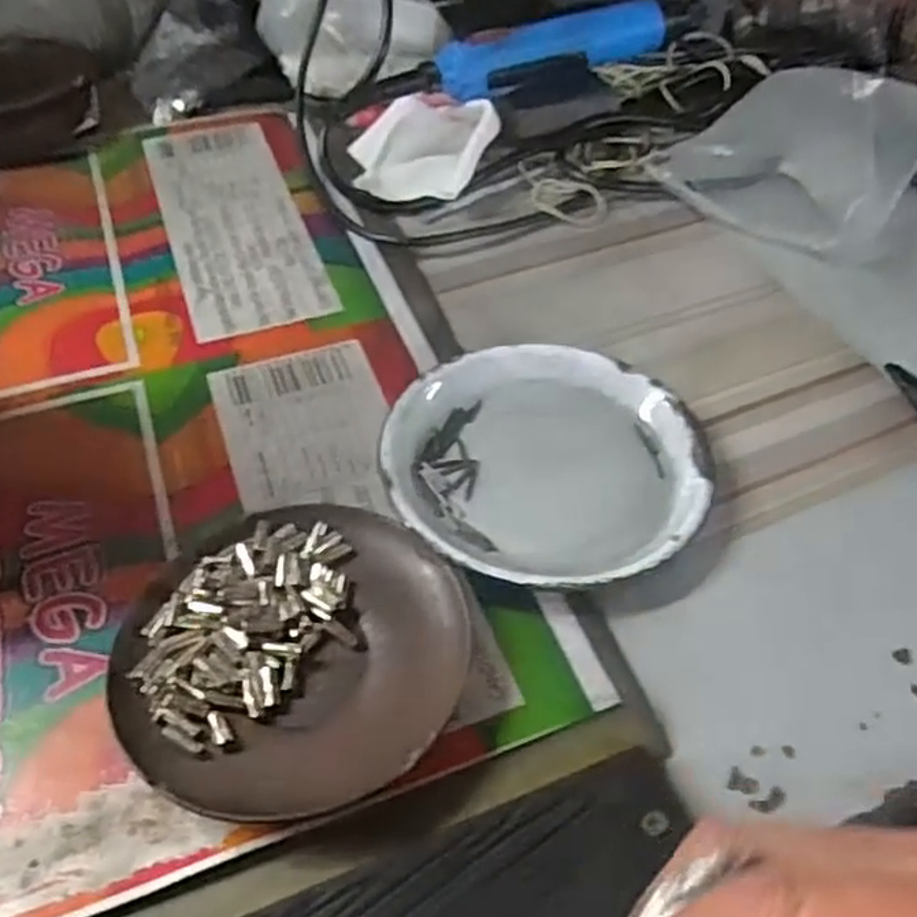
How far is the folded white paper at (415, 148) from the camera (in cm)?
53.0
